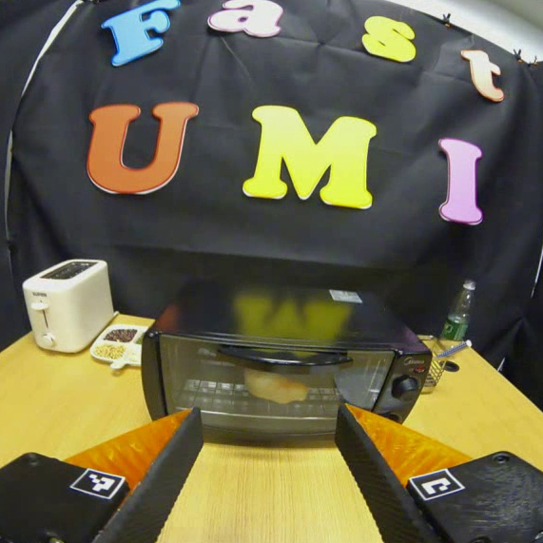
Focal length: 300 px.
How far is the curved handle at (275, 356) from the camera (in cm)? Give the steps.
Physical size ≈ 12.6 cm
Edge pixels: (219, 353), (347, 362)
Apparent size = √((347 − 219)² + (362 − 353)²) = 128 px
Distance from the camera = focal length × physical size ÷ apparent size = 300 × 12.6 ÷ 128 = 29.5 cm
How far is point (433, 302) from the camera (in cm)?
79.7
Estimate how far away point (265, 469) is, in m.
0.305
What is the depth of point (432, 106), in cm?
66.3
